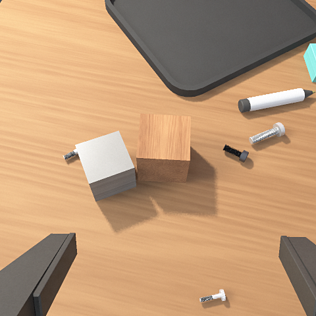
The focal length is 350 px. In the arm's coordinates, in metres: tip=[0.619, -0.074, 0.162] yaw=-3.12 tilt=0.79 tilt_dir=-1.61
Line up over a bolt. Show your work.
Bolt: at (214, 296)
Spot straight below the gripper: (163, 300)
Error right in the image ≈ 0.043 m
Error up in the image ≈ 0.004 m
Image right, in the arm's axes = (cos(yaw), sin(yaw)) = (cos(-3.12), sin(-3.12)) = (-1.000, -0.022)
Image up, in the arm's axes = (-sin(yaw), cos(yaw)) = (0.022, -1.000)
Move = error right × image right + error up × image up = 0.043 × (-1.000, -0.022) + 0.004 × (0.022, -1.000) = (-0.043, -0.005) m
New position = tip + move = (0.619, -0.074) + (-0.043, -0.005) = (0.576, -0.079) m
Distance to move = √((-0.043)² + (-0.005)²) = 0.043 m
Lined up before moving (within 0.02 m)? 0.043 ≥ 0.02, so no
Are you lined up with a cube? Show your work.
Cube: at (106, 165)
Spot straight below the gripper: (163, 300)
Error right in the image ≈ -0.055 m
Error up in the image ≈ 0.108 m
Image right, in the arm's axes = (cos(yaw), sin(yaw)) = (cos(-3.12), sin(-3.12)) = (-1.000, -0.022)
Image up, in the arm's axes = (-sin(yaw), cos(yaw)) = (0.022, -1.000)
Move = error right × image right + error up × image up = -0.055 × (-1.000, -0.022) + 0.108 × (0.022, -1.000) = (0.057, -0.107) m
New position = tip + move = (0.619, -0.074) + (0.057, -0.107) = (0.676, -0.181) m
Distance to move = √(0.057² + (-0.107)²) = 0.121 m
Lined up (within 0.02 m)? 0.121 ≥ 0.02, so no
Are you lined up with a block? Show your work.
Block: at (163, 148)
Spot straight below the gripper: (163, 300)
Error right in the image ≈ -0.004 m
Error up in the image ≈ 0.124 m
Image right, in the arm's axes = (cos(yaw), sin(yaw)) = (cos(-3.12), sin(-3.12)) = (-1.000, -0.022)
Image up, in the arm's axes = (-sin(yaw), cos(yaw)) = (0.022, -1.000)
Move = error right × image right + error up × image up = -0.004 × (-1.000, -0.022) + 0.124 × (0.022, -1.000) = (0.007, -0.124) m
New position = tip + move = (0.619, -0.074) + (0.007, -0.124) = (0.626, -0.198) m
Distance to move = √(0.007² + (-0.124)²) = 0.124 m
Lined up (within 0.02 m)? 0.124 ≥ 0.02, so no
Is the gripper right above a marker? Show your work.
Marker: at (273, 99)
Spot straight below the gripper: (163, 300)
Error right in the image ≈ 0.119 m
Error up in the image ≈ 0.213 m
Image right, in the arm's axes = (cos(yaw), sin(yaw)) = (cos(-3.12), sin(-3.12)) = (-1.000, -0.022)
Image up, in the arm's axes = (-sin(yaw), cos(yaw)) = (0.022, -1.000)
Move = error right × image right + error up × image up = 0.119 × (-1.000, -0.022) + 0.213 × (0.022, -1.000) = (-0.114, -0.216) m
New position = tip + move = (0.619, -0.074) + (-0.114, -0.216) = (0.505, -0.290) m
Distance to move = √((-0.114)² + (-0.216)²) = 0.244 m
Lined up (within 0.02 m)? 0.244 ≥ 0.02, so no
